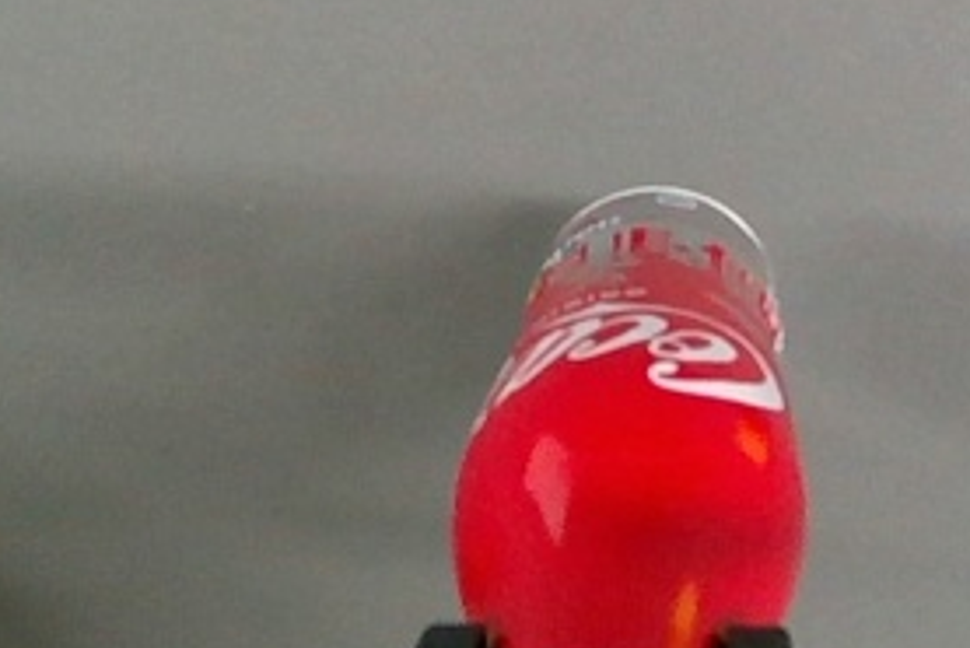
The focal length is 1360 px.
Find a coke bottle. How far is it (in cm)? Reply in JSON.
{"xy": [625, 492], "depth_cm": 16.4}
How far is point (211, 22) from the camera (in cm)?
37.1
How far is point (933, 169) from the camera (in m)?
0.379
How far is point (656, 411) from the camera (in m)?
0.177
